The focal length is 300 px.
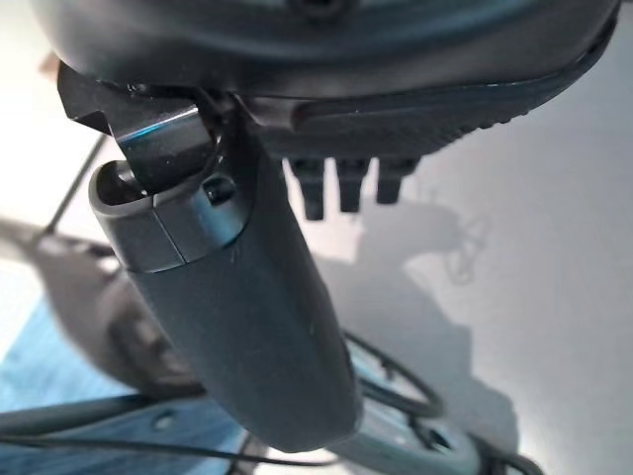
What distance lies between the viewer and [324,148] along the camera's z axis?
0.074 metres

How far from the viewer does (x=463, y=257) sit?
0.666 meters

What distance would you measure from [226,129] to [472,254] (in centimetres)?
70.0

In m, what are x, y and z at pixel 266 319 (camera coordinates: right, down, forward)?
(-0.011, 0.016, 0.068)

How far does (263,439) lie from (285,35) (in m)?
0.092

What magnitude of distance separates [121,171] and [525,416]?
27.89 inches

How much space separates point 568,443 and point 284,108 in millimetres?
719

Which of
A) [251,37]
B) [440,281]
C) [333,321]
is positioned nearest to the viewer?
[251,37]

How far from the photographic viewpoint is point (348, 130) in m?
0.065

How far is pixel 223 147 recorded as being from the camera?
60mm

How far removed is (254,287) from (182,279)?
0.047ft

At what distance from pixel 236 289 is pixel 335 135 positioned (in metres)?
0.040

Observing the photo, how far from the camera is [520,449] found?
20.81 inches

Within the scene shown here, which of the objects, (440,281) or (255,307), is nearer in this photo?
(255,307)

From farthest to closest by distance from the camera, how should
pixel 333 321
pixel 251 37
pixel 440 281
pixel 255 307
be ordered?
pixel 440 281 → pixel 333 321 → pixel 255 307 → pixel 251 37

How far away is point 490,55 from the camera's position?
1.94 inches

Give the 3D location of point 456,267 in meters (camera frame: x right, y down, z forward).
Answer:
(0.308, 0.048, 0.666)

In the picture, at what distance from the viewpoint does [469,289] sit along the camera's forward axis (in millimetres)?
642

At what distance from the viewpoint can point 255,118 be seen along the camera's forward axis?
0.221ft

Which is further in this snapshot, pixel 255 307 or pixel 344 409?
pixel 344 409

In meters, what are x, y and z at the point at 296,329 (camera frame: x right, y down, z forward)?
(-0.005, 0.020, 0.073)

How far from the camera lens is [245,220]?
2.47 inches

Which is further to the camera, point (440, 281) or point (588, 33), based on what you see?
point (440, 281)
